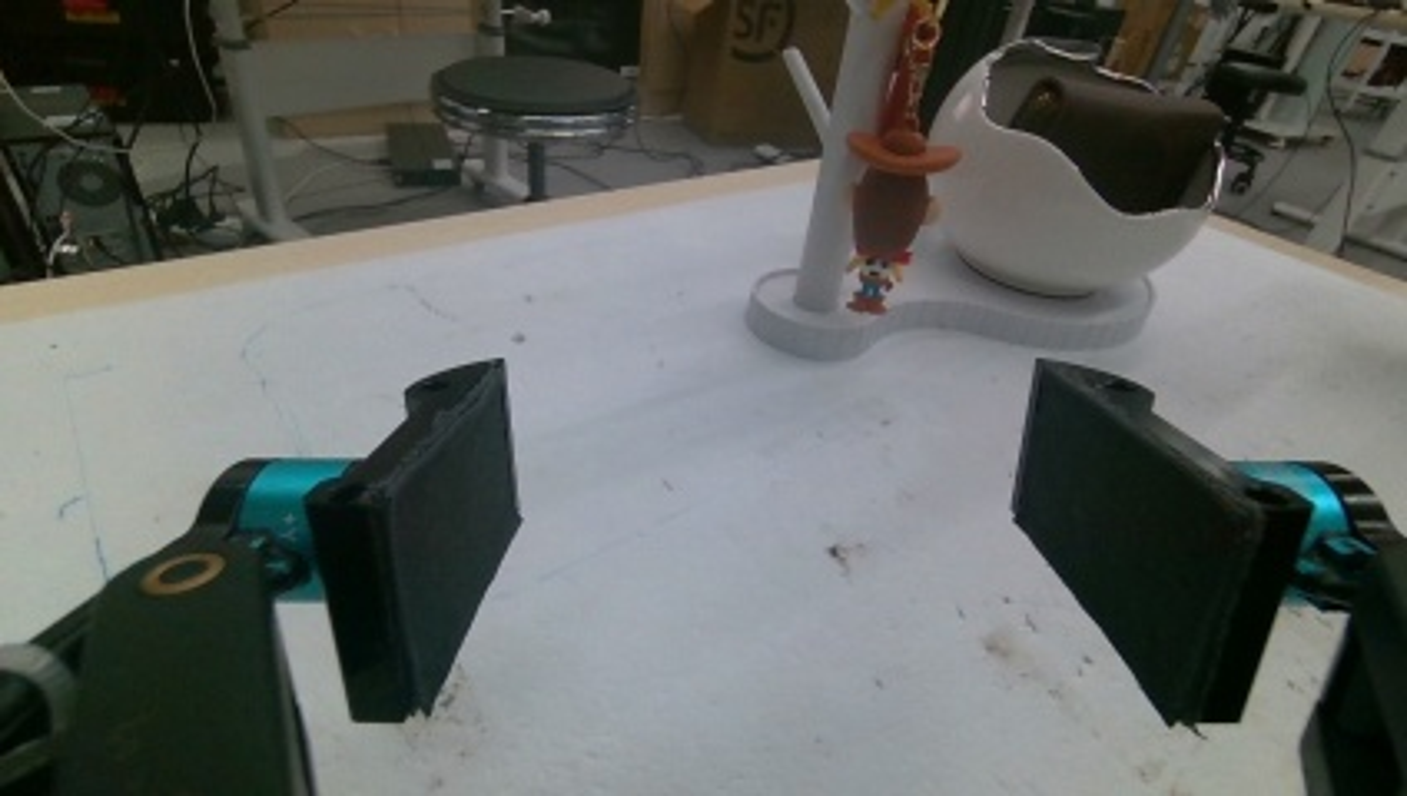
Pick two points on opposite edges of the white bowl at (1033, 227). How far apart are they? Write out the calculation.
Physical size ≈ 12.7 cm
Edges: (938, 116), (1187, 241)
Size in the image = √((1187 - 938)² + (241 - 116)²) = 279 px
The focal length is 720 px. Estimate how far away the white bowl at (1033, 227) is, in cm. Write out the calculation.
Depth = focal length × physical size / size in the image = 720 × 12.7 / 279 = 32.8 cm
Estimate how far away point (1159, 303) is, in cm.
40.6
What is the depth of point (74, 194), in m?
1.175
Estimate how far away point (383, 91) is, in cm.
165.6
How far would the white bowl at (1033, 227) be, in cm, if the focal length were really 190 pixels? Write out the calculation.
Depth = focal length × physical size / size in the image = 190 × 12.7 / 279 = 8.6 cm
